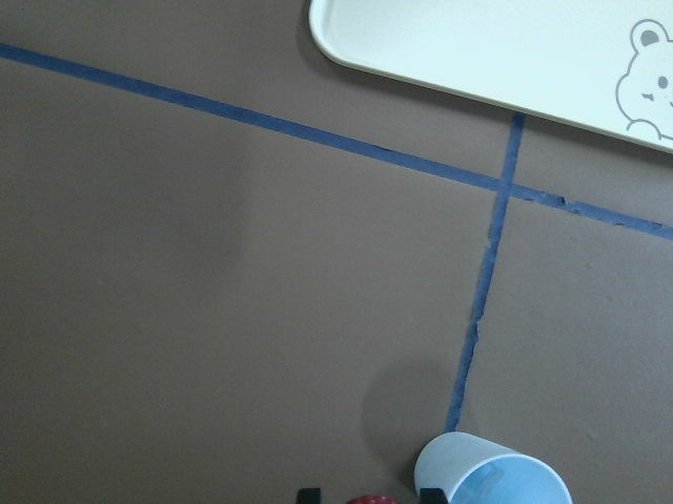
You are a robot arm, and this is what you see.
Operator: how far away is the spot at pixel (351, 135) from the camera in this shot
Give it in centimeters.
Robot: 35.3 cm
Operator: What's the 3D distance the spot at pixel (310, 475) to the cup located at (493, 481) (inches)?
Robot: 4.9 in
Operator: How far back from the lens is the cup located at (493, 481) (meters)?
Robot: 0.334 m
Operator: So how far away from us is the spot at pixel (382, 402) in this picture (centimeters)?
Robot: 34.2 cm
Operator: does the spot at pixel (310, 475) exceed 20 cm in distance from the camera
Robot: Yes
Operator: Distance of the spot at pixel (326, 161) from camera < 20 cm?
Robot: No
